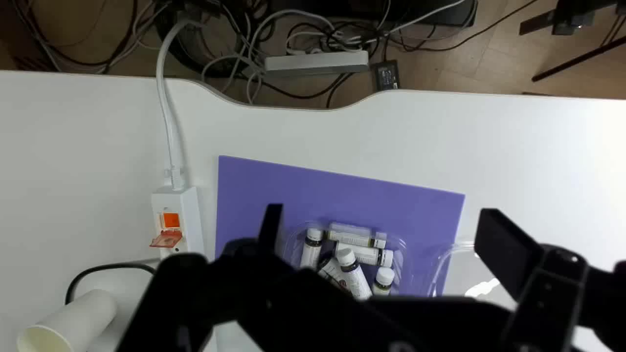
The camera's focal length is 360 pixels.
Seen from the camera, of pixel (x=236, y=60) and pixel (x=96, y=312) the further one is pixel (x=236, y=60).
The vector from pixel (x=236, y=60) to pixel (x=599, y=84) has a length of 1299 mm.
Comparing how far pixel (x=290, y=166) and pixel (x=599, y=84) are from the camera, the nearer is pixel (x=290, y=166).
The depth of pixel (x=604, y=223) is 438 mm.
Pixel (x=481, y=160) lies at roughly 437 mm from the camera.
